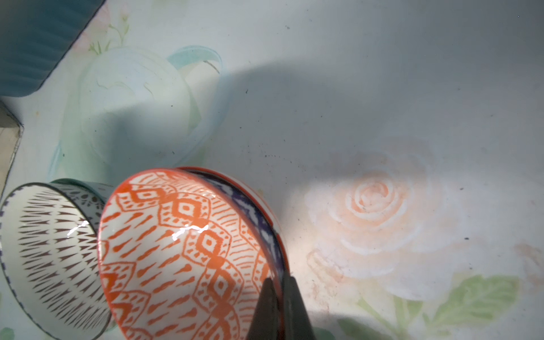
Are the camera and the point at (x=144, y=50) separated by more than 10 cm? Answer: yep
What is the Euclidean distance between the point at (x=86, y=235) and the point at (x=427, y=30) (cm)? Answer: Estimated: 31.4 cm.
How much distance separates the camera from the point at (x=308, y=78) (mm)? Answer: 147 mm or so.
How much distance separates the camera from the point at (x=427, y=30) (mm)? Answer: Approximately 125 mm.
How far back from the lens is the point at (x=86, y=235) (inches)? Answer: Close to 7.0 in.
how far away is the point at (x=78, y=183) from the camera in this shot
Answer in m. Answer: It's 0.141 m away.
